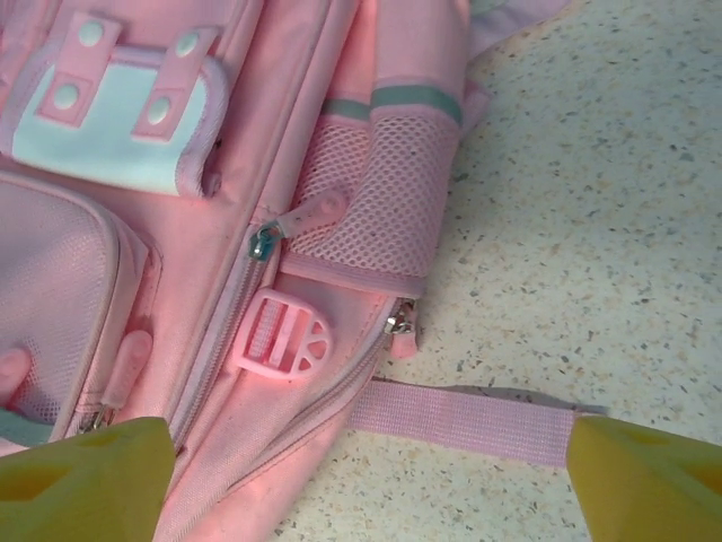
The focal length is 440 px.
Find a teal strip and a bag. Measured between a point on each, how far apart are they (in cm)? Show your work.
Teal strip: pixel (407, 95), depth ≈ 18.6 cm
Bag: pixel (223, 168), depth ≈ 19.0 cm
Offset across the image ≈ 8.4 cm
Depth offset = 19.0 − 18.6 = 0.4 cm
Total distance = √(offset across the image² + depth offset²) = √(8.4² + 0.4²) = 8.4 cm
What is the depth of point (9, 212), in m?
0.203
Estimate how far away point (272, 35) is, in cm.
20.0
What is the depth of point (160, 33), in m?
0.205
